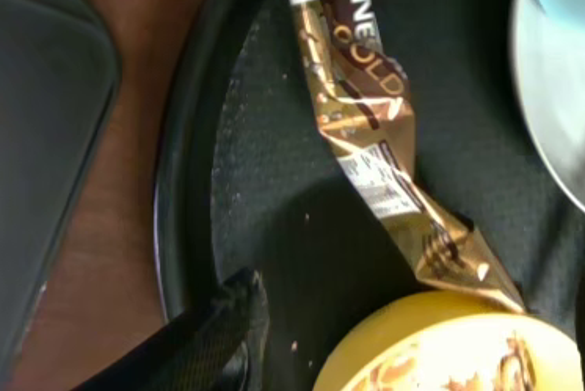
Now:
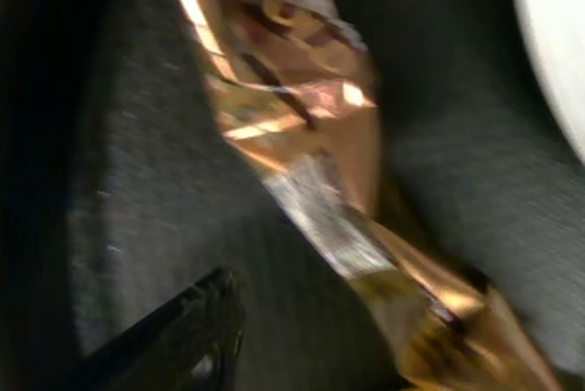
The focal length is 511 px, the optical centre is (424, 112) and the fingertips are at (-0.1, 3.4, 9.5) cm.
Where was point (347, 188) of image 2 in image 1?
[398, 164]
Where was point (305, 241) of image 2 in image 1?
[358, 195]
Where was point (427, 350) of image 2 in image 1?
[433, 262]
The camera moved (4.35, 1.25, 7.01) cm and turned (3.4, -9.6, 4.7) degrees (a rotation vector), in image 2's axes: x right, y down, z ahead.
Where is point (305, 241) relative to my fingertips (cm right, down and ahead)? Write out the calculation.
Match in image 1: (358, 195)
Lens distortion: small
Without the rotation = (358, 195) rotated by (-3.4, 9.6, -4.7) degrees = (452, 228)
Parallax in x = 452 - 305 = 147 px
Pixels from centre = 452 - 424 = 28 px
Depth = (focal length * move right - pixels from centre * move ahead) / parallax = (511 * 4.35 - 28 * 7.01) / 147 = (2222.85 - 196.28) / 147 = 2026.57 / 147 = 13.8 cm
Right of the camera = (x - centre x) * depth / focal length = (305 - 424) * 13.8 / 511 = -3.2 cm
Down from the camera = (y - centre y) * depth / focal length = (241 - 112) * 13.8 / 511 = 3.5 cm
From the fingertips = (right, down, depth) - fingertips = (-3.2, 3.5, 13.8) - (-0.1, 3.4, 9.5) = (-3.1, 0.1, 4.3) cm
Is that point where the fingertips would close? no
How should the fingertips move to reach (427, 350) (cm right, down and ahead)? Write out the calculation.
Match in image 1: (433, 262)
Lens distortion: small
Without the rotation = (433, 262) rotated by (-3.4, 9.6, -4.7) degrees = (535, 294)
Parallax in x = 535 - 427 = 108 px
Pixels from centre = 535 - 424 = 111 px
Depth = (focal length * move right - pixels from centre * move ahead) / parallax = (511 * 4.35 - 111 * 7.01) / 108 = (2222.85 - 778.11) / 108 = 1444.74 / 108 = 13.4 cm
Right of the camera = (x - centre x) * depth / focal length = (427 - 424) * 13.4 / 511 = 0.1 cm
Down from the camera = (y - centre y) * depth / focal length = (350 - 112) * 13.4 / 511 = 6.2 cm
From the fingertips = (right, down, depth) - fingertips = (0.1, 6.2, 13.4) - (-0.1, 3.4, 9.5) = (0.2, 2.8, 3.9) cm
Is that point where the fingertips would close? no
